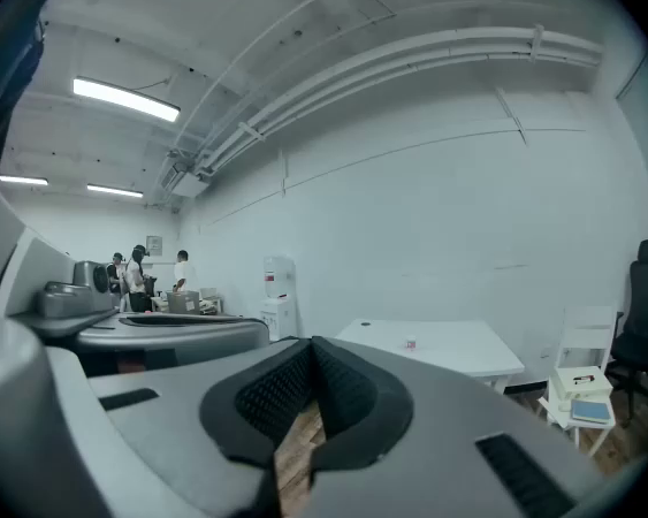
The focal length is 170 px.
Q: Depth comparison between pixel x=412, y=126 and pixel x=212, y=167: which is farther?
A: Pixel x=212, y=167.
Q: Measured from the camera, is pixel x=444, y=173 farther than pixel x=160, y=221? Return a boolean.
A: False
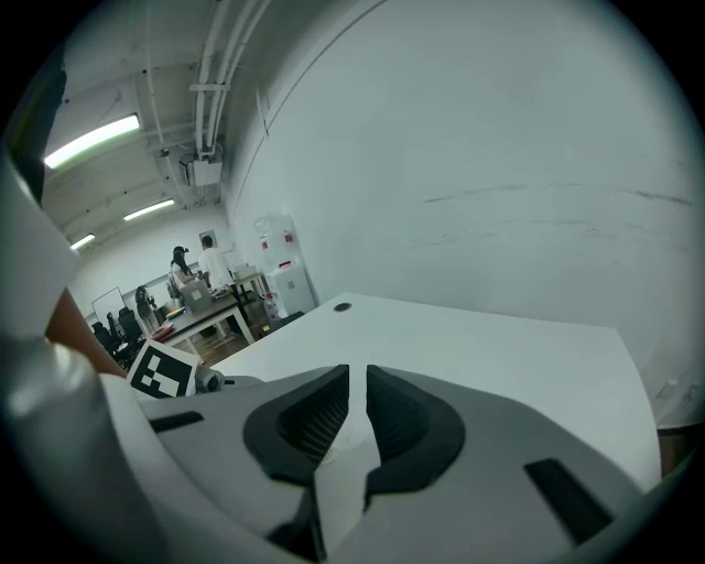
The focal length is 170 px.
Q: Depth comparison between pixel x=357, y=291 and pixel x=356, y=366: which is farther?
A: Pixel x=357, y=291.
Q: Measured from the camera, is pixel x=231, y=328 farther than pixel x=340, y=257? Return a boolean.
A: True
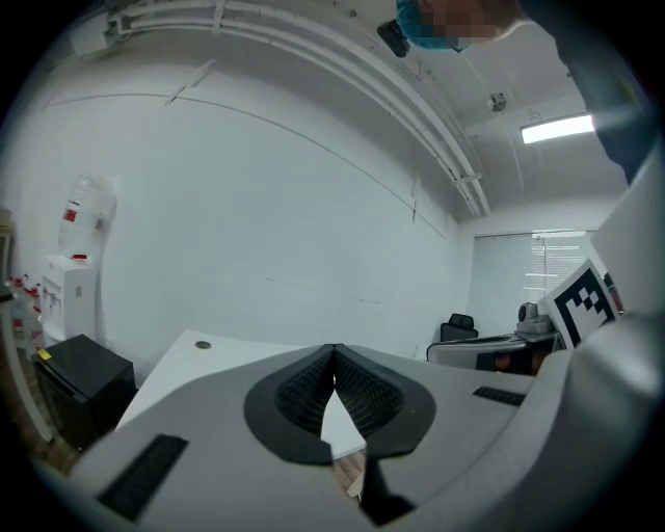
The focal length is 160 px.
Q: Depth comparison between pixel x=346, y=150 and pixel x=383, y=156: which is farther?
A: Pixel x=383, y=156.
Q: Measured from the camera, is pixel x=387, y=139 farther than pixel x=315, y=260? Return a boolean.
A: True
